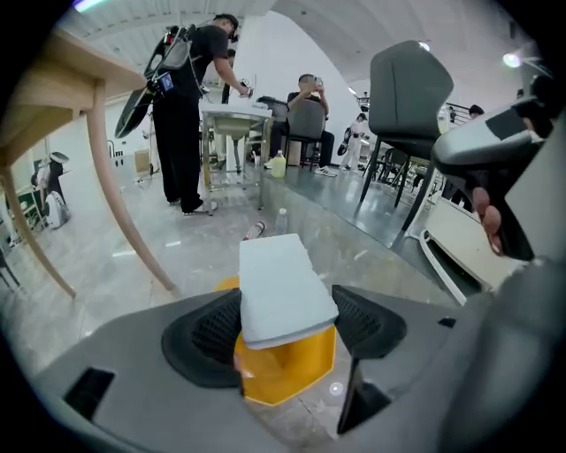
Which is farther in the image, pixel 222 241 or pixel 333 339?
pixel 222 241

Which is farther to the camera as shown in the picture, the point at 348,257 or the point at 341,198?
the point at 341,198

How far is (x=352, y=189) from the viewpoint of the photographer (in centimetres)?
104.6

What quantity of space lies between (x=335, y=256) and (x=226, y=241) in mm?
604

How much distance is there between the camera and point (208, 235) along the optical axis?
76.7 cm

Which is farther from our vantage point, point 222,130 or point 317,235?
point 222,130

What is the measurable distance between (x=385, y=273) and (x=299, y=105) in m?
1.633

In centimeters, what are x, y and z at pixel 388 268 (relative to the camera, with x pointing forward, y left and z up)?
(36.0, -33.2, -14.6)

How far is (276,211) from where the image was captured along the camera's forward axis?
100.0cm

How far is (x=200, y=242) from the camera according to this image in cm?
69.9

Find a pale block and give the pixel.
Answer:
(280, 287)

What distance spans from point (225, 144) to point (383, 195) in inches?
84.47

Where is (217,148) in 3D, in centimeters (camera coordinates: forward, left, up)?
(174.4, 103.3, 114.3)

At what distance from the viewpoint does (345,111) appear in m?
2.991

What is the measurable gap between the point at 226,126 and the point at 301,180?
68.3cm

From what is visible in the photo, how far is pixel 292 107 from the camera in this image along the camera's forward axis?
1.186m

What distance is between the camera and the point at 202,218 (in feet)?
3.018

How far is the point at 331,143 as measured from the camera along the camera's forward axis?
4.701 ft
